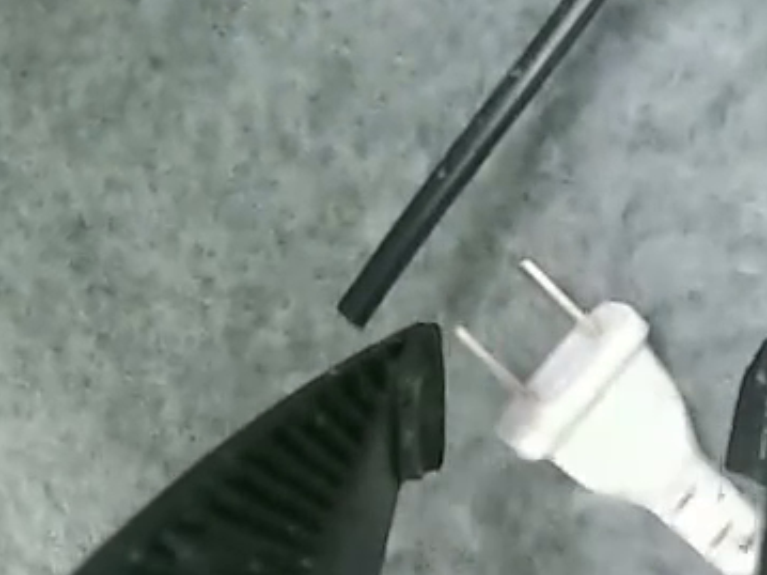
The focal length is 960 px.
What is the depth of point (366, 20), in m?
0.15
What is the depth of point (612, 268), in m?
0.15
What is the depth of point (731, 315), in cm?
14.4
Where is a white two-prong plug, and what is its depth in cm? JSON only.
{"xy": [605, 411], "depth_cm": 13.9}
